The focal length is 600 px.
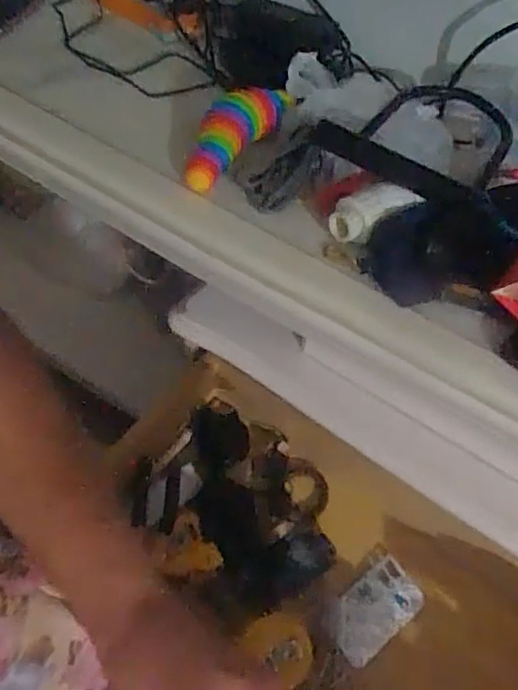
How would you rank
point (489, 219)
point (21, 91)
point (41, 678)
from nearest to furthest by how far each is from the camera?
1. point (41, 678)
2. point (489, 219)
3. point (21, 91)

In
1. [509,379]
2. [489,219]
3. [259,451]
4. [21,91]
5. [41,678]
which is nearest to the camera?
[41,678]

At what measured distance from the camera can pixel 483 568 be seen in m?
0.598

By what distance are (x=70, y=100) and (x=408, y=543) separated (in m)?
0.548

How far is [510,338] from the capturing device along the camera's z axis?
0.434m

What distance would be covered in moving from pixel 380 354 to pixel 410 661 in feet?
1.011

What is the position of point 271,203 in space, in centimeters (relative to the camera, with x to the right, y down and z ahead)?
(1.0, -12.0, 50.0)

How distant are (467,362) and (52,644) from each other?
0.309m

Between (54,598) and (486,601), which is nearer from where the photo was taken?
(54,598)

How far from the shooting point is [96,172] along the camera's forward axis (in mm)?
515

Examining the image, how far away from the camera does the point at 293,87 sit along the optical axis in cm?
56.0

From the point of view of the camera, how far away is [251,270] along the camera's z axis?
0.478 metres

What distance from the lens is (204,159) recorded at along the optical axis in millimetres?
519

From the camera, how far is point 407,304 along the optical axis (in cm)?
46.0

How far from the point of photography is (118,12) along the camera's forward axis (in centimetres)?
68.2

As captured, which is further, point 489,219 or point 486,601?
point 486,601

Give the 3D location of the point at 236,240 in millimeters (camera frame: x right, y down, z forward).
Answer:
(-18, -86, 485)

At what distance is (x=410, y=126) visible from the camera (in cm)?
51.1

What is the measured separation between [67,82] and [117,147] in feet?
0.383

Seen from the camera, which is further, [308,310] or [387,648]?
[387,648]

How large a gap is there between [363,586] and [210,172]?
1.390ft

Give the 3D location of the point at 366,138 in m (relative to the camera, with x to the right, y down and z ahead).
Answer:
(0.094, -0.180, 0.507)

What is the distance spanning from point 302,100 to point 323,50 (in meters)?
0.102
